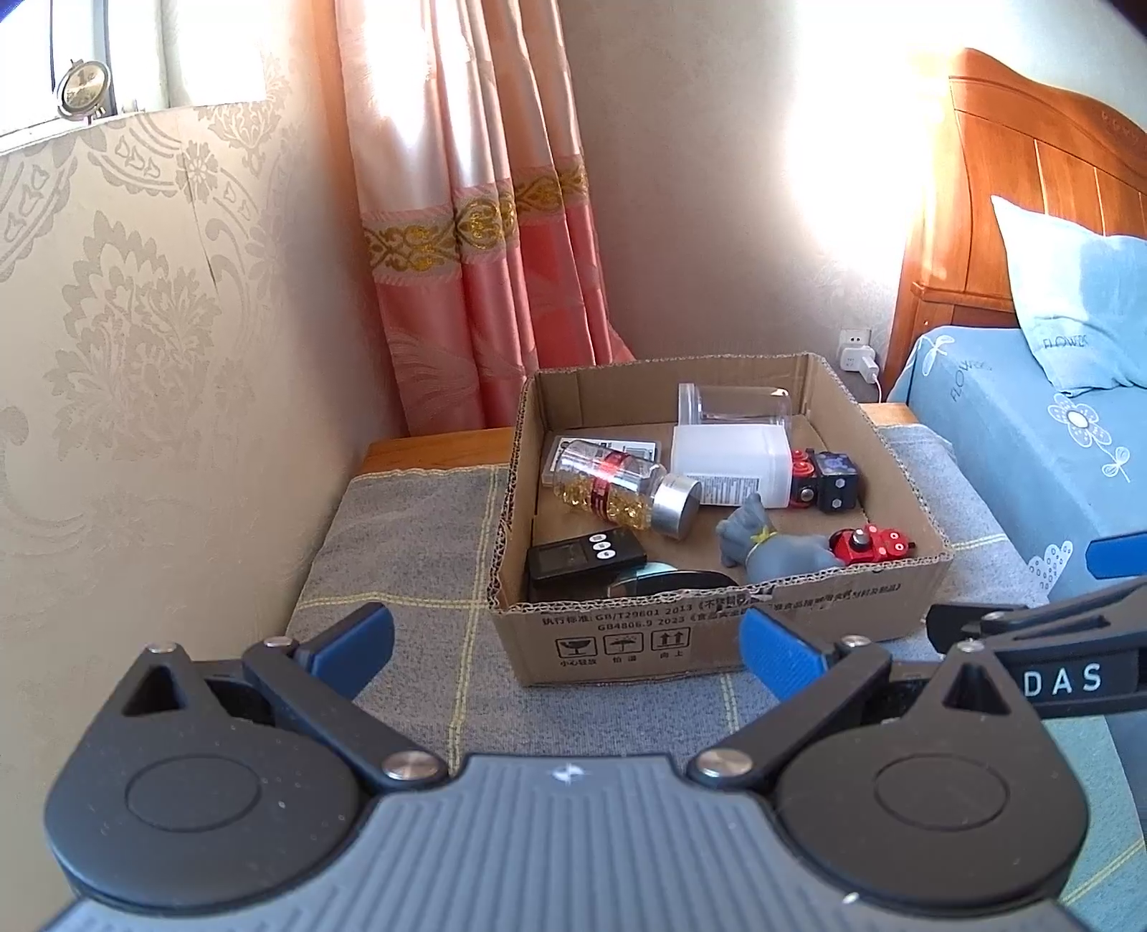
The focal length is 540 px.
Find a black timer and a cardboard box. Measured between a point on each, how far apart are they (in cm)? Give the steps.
Black timer: at (579, 568), depth: about 31.0 cm
Cardboard box: at (687, 632), depth: about 25.7 cm
Gap across the image: about 5.9 cm
Depth gap = 31.0 - 25.7 = 5.3 cm
Straight-line distance = sqrt(gap across the image^2 + depth gap^2) = sqrt(5.9^2 + 5.3^2) = 7.9 cm
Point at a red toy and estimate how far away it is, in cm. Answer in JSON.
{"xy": [866, 545], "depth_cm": 26.2}
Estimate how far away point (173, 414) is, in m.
0.253
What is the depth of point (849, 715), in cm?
7.3
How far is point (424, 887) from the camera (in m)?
0.039
